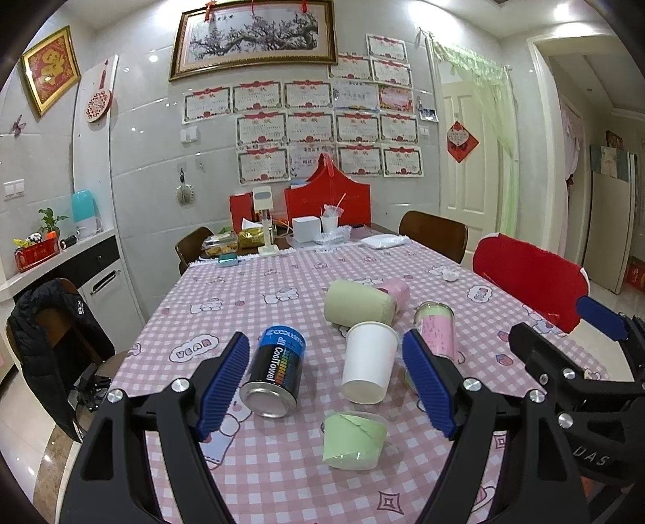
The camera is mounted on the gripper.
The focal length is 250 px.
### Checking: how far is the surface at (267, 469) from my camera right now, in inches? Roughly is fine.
7 in.

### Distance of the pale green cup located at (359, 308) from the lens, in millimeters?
380 mm.

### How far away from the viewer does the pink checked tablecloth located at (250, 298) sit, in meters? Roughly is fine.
0.54 m.

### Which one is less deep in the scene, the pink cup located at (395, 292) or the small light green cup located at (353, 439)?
The small light green cup.

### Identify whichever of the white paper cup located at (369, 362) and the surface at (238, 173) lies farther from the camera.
The surface at (238, 173).

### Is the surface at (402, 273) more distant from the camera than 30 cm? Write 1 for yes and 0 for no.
1

